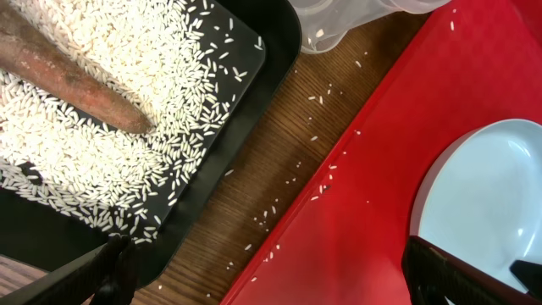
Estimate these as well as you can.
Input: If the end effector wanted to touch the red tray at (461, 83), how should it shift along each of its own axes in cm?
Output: right 16.8 cm, up 2.2 cm, forward 17.2 cm
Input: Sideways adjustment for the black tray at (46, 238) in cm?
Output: left 12.7 cm
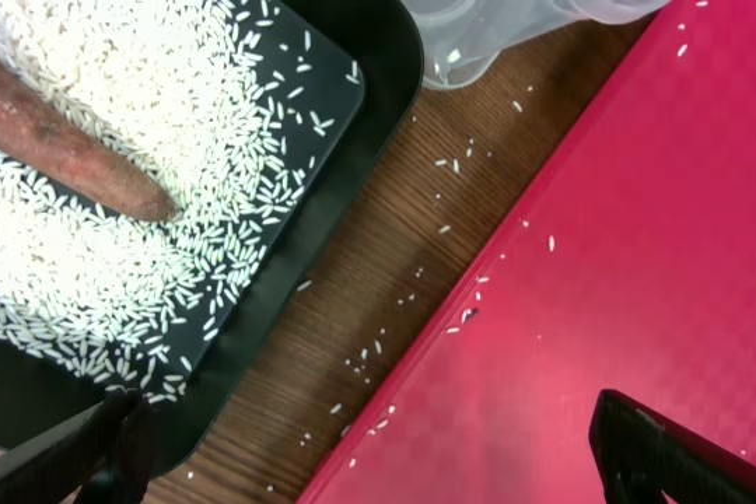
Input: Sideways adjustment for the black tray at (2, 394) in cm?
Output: left 12.7 cm
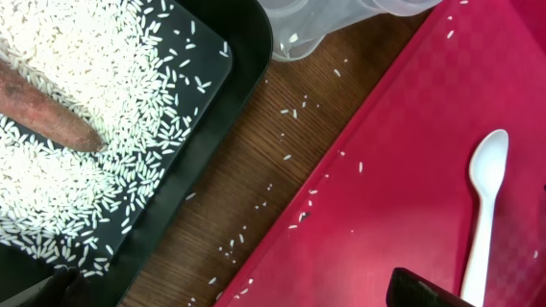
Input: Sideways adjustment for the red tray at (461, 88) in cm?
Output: right 17.4 cm
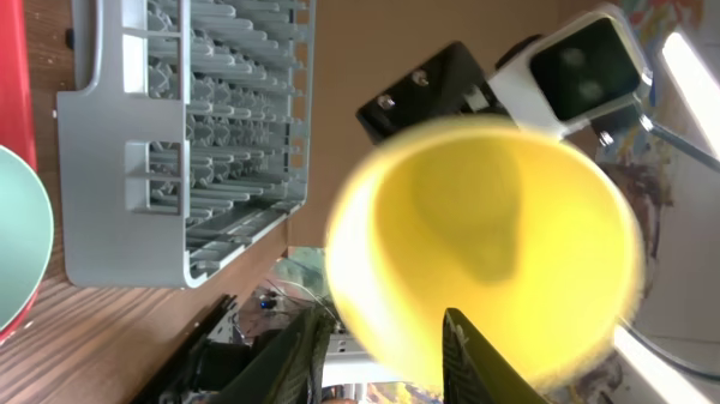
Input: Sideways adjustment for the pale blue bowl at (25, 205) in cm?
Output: left 22.6 cm
